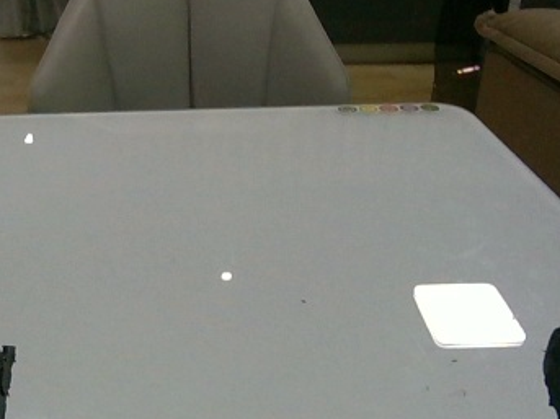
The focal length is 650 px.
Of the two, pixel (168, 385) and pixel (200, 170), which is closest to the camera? pixel (168, 385)
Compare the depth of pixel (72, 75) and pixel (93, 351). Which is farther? pixel (72, 75)
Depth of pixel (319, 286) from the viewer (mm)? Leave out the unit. 558
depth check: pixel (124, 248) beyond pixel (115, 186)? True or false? false
